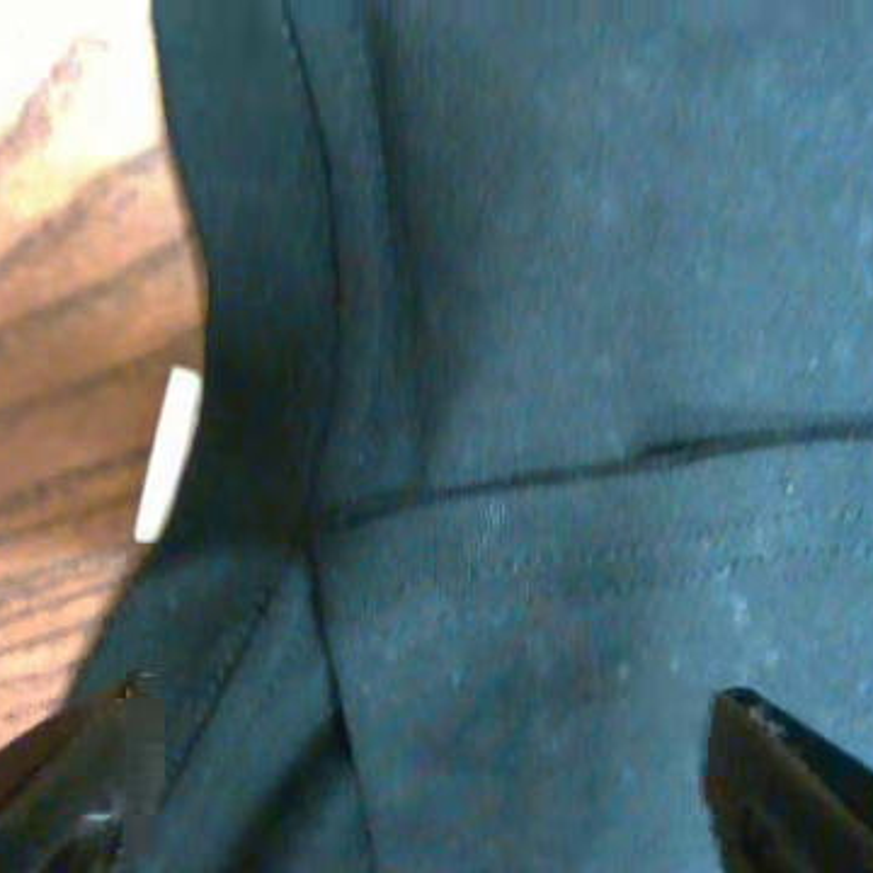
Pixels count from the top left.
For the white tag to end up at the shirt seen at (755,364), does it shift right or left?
right

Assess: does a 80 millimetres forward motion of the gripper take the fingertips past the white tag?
yes

